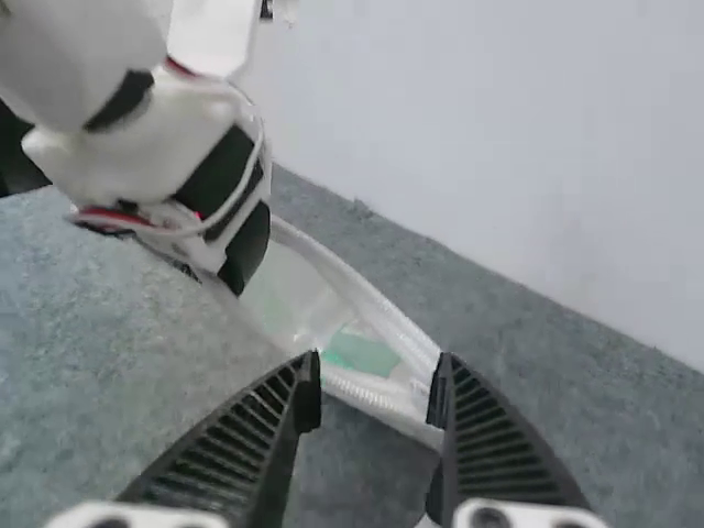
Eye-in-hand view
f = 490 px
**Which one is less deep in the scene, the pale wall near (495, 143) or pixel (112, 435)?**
pixel (112, 435)

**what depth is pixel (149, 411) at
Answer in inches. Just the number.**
13.6

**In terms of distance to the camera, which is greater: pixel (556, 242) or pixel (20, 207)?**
pixel (20, 207)

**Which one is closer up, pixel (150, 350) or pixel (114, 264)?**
pixel (150, 350)

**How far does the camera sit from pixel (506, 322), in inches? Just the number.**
18.0

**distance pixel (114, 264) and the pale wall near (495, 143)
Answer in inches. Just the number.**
14.9

